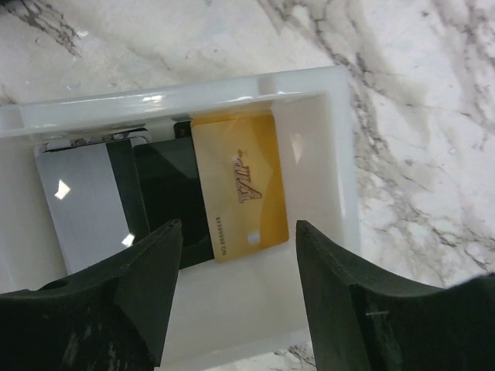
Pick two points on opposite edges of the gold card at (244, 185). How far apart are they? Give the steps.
Actual span ≈ 5.0 cm
Edge pixels: (203, 191), (281, 180)
Span in the image = √((281 − 203)² + (191 − 180)²) = 79 px
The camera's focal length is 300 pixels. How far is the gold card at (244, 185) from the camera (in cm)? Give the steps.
Depth = focal length × actual span ÷ span in the image = 300 × 5.0 ÷ 79 = 19.0 cm
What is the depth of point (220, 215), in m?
0.185
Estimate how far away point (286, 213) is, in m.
0.200
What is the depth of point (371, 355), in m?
0.062
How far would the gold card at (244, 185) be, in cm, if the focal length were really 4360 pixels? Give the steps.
Depth = focal length × actual span ÷ span in the image = 4360 × 5.0 ÷ 79 = 275.9 cm
